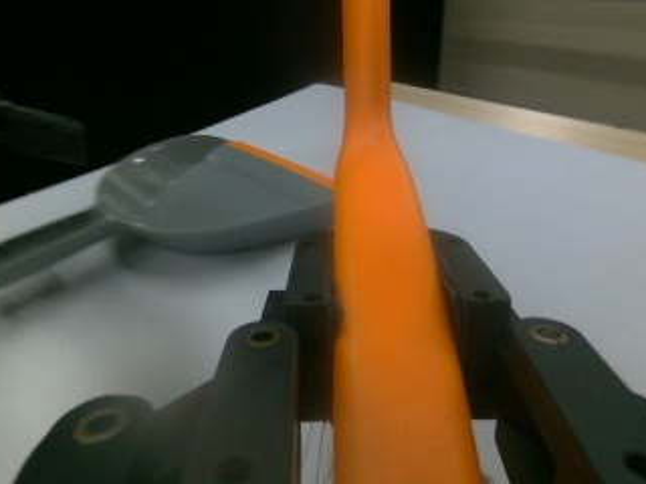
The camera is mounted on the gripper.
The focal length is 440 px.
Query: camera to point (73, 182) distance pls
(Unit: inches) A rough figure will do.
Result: 16 inches
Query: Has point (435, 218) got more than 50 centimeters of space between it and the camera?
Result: no
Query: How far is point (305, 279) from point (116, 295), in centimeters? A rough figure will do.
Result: 22 centimeters
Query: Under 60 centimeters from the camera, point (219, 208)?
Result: yes
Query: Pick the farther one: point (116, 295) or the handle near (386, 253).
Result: point (116, 295)
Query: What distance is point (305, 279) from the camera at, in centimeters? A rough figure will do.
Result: 9 centimeters
